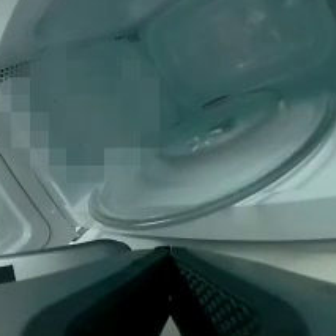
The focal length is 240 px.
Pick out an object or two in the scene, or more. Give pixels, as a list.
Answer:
- glass turntable plate (218, 165)

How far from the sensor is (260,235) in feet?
0.42

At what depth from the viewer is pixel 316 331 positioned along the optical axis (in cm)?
5.0

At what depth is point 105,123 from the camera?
31.3 cm

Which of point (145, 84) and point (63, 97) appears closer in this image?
point (63, 97)

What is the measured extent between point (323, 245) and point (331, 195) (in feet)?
0.17

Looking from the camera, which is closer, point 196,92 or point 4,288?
point 4,288

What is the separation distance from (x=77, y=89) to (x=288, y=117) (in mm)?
246

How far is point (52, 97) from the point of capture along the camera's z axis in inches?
10.01

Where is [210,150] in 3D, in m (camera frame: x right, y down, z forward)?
(0.038, -0.015, 0.211)

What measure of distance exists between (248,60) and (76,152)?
0.26 meters

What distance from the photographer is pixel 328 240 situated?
125 millimetres

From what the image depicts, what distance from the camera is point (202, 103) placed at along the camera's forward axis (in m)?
0.38

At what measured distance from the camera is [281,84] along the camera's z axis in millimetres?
284

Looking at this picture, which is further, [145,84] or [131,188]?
[145,84]

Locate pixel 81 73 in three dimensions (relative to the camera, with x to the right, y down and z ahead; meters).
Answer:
(-0.116, -0.123, 0.289)

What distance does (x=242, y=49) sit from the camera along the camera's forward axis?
0.30 m

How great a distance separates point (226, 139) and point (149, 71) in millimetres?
227
